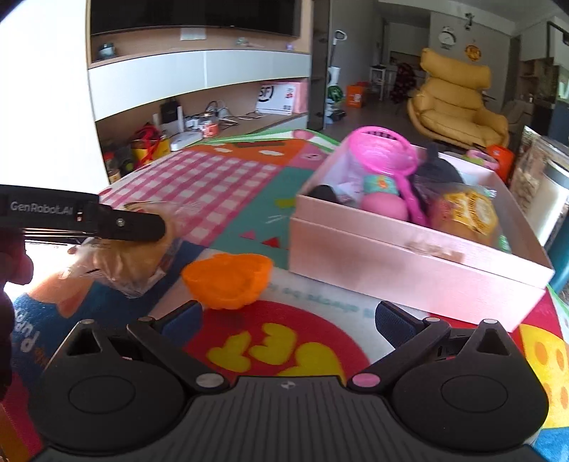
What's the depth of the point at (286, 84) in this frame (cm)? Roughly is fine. 173
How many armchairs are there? There is one armchair.
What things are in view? Box of items, wrapped food, orange object, patterned tablecloth, armchair, screen
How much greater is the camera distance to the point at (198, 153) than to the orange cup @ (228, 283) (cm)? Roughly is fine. 24
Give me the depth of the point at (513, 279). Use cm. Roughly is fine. 13
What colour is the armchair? The armchair is tan yellow.
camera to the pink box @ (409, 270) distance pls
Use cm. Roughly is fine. 16
